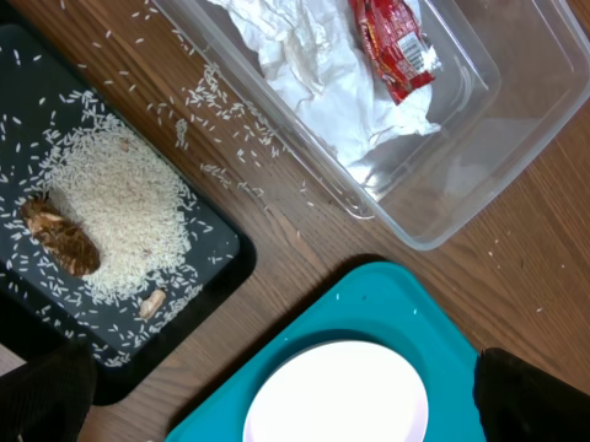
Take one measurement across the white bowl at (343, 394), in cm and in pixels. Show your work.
Real size ≈ 16.6 cm
Opposite edges: (259, 391), (424, 391)
Size in pixels = 424 − 259 = 165 px
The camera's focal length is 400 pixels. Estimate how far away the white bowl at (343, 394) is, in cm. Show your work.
Depth = focal length × real size ÷ size in pixels = 400 × 16.6 ÷ 165 = 40.2 cm
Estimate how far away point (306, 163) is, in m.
0.35
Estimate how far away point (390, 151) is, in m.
0.36
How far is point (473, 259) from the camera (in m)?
0.40
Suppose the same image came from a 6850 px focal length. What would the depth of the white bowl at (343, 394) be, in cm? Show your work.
Depth = focal length × real size ÷ size in pixels = 6850 × 16.6 ÷ 165 = 689.2 cm
